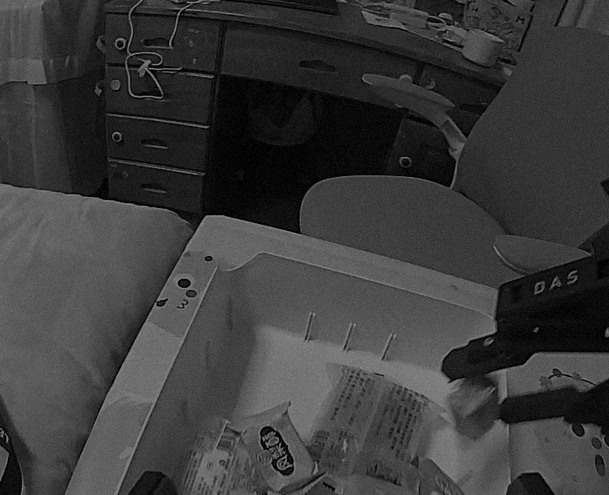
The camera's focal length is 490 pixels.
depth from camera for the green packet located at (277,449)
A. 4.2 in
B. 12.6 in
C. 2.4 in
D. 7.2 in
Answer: B
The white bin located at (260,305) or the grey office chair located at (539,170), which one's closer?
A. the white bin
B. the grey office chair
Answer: A
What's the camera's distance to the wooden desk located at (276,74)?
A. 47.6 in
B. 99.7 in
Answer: A
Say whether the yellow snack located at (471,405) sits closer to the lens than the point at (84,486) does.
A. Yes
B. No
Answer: A
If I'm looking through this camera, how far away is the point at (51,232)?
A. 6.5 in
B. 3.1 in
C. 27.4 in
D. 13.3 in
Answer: C
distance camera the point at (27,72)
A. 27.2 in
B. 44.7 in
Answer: B
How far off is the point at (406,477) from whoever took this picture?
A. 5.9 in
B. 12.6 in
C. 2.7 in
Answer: B
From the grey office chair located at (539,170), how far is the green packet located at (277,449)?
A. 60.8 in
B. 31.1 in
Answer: B
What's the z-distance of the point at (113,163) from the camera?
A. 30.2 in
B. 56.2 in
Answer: B
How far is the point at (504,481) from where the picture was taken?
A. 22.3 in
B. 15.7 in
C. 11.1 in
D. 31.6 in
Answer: C
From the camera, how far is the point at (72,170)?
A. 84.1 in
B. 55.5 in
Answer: B
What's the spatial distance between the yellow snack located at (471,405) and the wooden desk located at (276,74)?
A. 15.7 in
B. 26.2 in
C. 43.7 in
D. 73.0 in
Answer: C
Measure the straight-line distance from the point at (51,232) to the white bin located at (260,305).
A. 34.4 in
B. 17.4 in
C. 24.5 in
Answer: B
